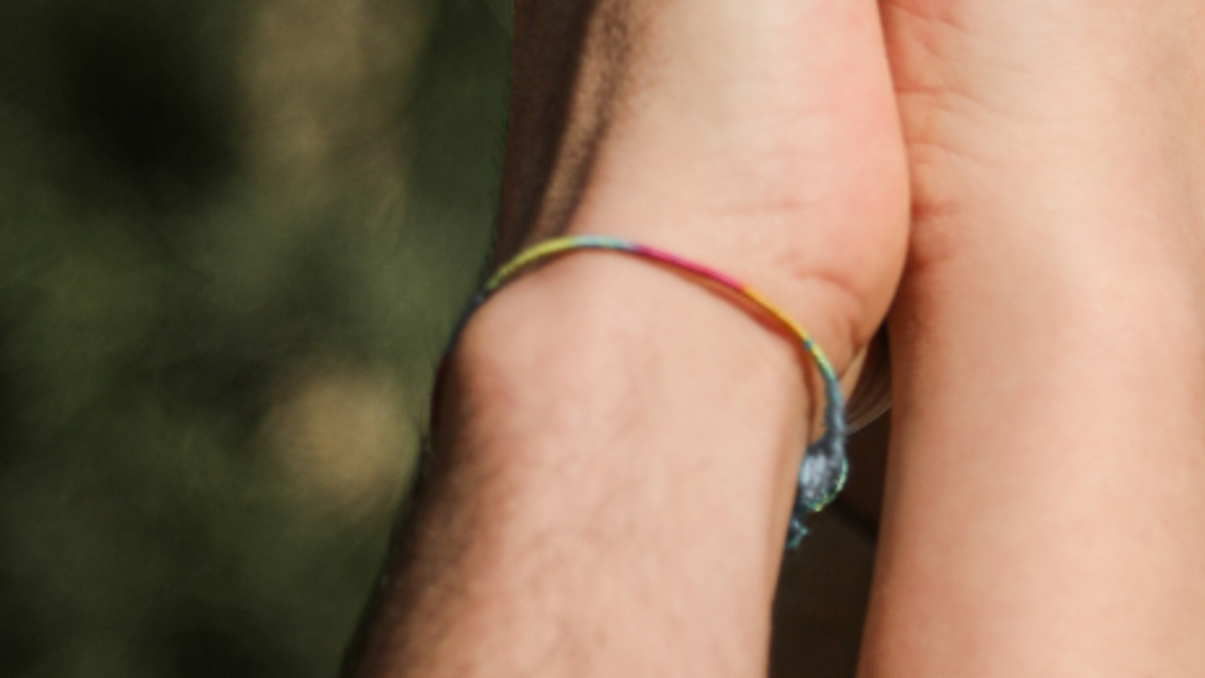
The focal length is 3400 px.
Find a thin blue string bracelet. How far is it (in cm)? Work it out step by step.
Pixel: (752, 298)
Endpoints: (543, 238), (846, 442)
Apparent span = sqrt((846 - 543)^2 + (442 - 238)^2) = 365 px
Actual span: about 5.2 cm
Depth = focal length * actual span / apparent span = 3400 * 5.2 / 365 = 48.4 cm
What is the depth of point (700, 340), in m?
0.459
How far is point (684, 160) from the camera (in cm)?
47.3
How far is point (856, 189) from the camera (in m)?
0.483
